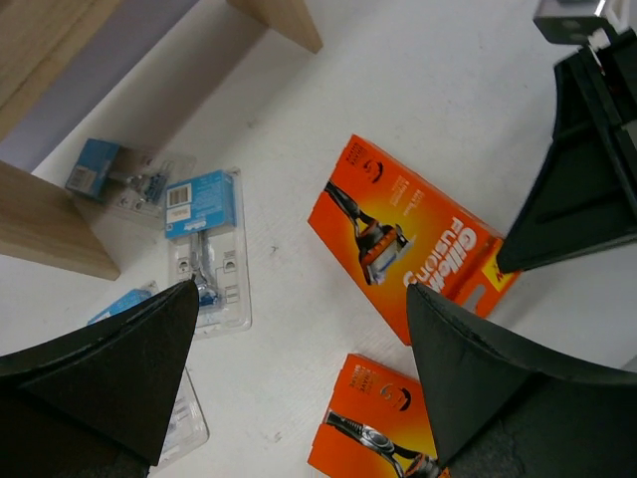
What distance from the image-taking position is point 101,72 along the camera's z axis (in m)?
0.588

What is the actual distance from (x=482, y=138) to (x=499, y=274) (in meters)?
0.191

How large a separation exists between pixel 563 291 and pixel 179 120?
0.496m

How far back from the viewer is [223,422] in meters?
0.395

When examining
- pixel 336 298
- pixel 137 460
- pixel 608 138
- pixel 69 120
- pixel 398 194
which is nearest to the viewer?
pixel 137 460

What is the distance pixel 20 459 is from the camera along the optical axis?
0.208ft

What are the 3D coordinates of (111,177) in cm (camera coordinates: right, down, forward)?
(-27.6, -8.9, 52.5)

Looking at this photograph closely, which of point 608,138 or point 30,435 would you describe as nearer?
point 30,435

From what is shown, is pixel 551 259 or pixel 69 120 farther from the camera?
pixel 69 120

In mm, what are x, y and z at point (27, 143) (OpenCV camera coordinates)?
(-443, -153, 592)

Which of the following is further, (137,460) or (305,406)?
(305,406)

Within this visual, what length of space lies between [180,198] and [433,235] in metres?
0.312

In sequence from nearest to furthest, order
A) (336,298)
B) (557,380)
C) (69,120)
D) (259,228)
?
1. (557,380)
2. (336,298)
3. (259,228)
4. (69,120)

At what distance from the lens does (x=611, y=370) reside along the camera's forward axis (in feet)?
0.228

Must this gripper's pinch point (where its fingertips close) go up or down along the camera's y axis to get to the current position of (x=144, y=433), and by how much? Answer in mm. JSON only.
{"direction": "down", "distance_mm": 34}

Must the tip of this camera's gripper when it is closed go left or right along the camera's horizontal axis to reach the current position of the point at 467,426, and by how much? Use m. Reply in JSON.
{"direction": "right", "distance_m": 0.040}

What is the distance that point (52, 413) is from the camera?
2.64 inches

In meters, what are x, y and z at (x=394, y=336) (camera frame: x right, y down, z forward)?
(0.072, 0.085, 0.361)

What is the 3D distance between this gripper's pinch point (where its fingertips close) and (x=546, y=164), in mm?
163

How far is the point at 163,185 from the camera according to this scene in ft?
1.668

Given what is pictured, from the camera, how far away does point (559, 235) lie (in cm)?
21.5

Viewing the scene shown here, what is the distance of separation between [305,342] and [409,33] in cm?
36.6

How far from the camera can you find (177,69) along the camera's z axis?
0.570 metres

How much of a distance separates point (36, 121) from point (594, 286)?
2.398 ft

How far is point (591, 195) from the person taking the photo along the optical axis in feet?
0.660

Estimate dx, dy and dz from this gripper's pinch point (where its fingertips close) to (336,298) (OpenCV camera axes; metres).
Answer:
(0.025, 0.037, 0.241)

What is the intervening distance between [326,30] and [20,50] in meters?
0.330
